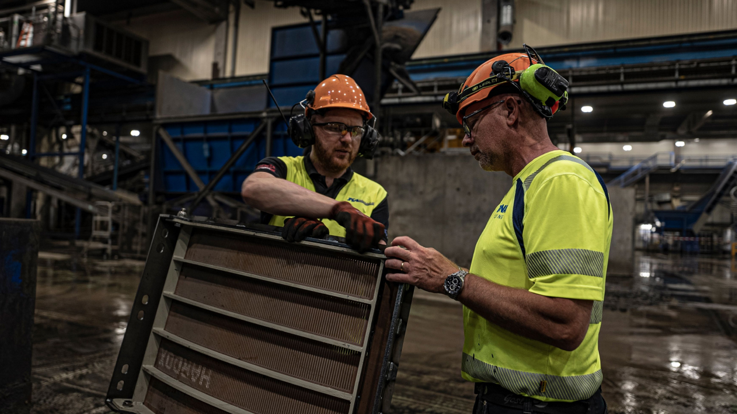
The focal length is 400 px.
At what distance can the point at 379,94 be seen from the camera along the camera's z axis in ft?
28.4

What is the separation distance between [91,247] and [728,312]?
54.3ft

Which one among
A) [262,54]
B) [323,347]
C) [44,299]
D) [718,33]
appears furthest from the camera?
[262,54]

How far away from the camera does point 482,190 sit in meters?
9.45

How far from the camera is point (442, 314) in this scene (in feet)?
21.5

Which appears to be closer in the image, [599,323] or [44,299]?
[599,323]

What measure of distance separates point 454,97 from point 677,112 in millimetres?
20302

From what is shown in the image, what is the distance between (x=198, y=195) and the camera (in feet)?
31.7

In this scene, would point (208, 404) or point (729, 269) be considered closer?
point (208, 404)

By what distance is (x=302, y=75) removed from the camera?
384 inches

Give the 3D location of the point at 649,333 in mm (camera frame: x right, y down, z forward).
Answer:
(3978, 1787, 5707)

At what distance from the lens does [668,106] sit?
15211mm

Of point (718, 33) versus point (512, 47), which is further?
point (512, 47)

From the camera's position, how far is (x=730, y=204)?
81.0 feet

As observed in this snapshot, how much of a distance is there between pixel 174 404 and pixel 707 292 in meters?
11.4

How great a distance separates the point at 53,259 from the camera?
10812mm

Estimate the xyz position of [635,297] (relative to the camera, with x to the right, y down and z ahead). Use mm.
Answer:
(5404, 1836, 8172)

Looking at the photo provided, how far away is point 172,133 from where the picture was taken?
10.3 metres

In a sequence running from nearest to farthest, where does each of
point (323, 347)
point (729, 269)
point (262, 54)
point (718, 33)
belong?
point (323, 347) → point (718, 33) → point (729, 269) → point (262, 54)

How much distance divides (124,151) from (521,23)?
23.1 meters

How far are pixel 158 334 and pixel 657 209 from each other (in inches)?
1206

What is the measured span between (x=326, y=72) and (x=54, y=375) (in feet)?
24.7

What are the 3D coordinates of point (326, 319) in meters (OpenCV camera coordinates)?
(-0.17, 0.46, 1.64)
